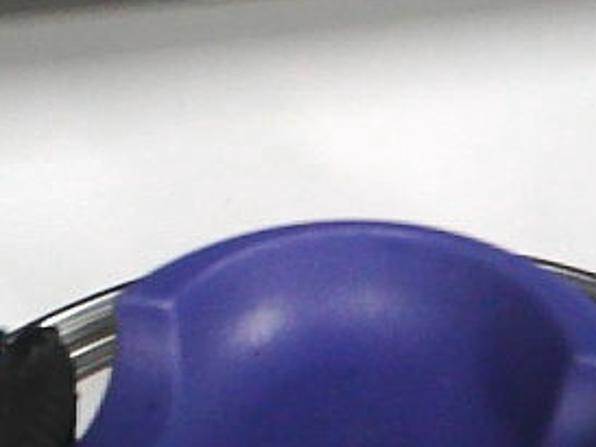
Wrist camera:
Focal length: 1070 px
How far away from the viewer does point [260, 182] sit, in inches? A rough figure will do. It's 18 in away.
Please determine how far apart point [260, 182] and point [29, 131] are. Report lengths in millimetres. About 100 mm.
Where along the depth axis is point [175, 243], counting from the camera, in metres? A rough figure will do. 0.46 m or so.
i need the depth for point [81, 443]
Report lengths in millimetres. It's about 98 mm away.
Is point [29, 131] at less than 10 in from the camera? no
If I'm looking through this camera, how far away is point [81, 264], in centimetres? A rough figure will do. The camera is 45 cm from point [81, 264].
